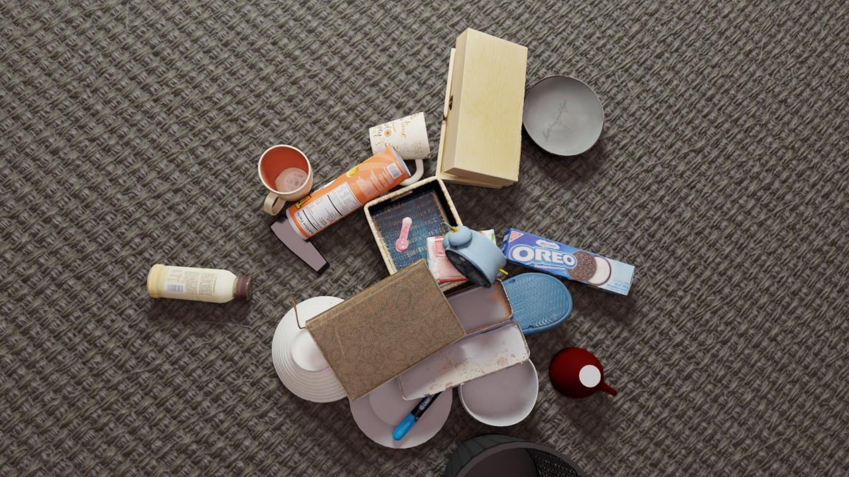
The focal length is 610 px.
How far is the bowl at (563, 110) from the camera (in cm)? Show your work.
Opposite edges: (522, 115), (604, 116)
Physical size ≈ 14.7 cm
Apparent size = √((604 − 522)² + (116 − 115)²) = 82 px
Depth = focal length × physical size ÷ apparent size = 610 × 14.7 ÷ 82 = 109.4 cm
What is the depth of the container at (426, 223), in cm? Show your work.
Opposite edges: (374, 239), (454, 204)
Physical size ≈ 15.0 cm
Apparent size = √((454 − 374)² + (239 − 204)²) = 87 px
Depth = focal length × physical size ÷ apparent size = 610 × 15.0 ÷ 87 = 105.2 cm
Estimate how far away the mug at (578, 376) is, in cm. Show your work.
Opposite edges: (550, 362), (616, 393)
Physical size ≈ 12.3 cm
Apparent size = √((616 − 550)² + (393 − 362)²) = 73 px
Depth = focal length × physical size ÷ apparent size = 610 × 12.3 ÷ 73 = 102.8 cm
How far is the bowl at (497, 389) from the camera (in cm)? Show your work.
Opposite edges: (462, 406), (538, 378)
Physical size ≈ 13.5 cm
Apparent size = √((538 − 462)² + (406 − 378)²) = 81 px
Depth = focal length × physical size ÷ apparent size = 610 × 13.5 ÷ 81 = 101.7 cm
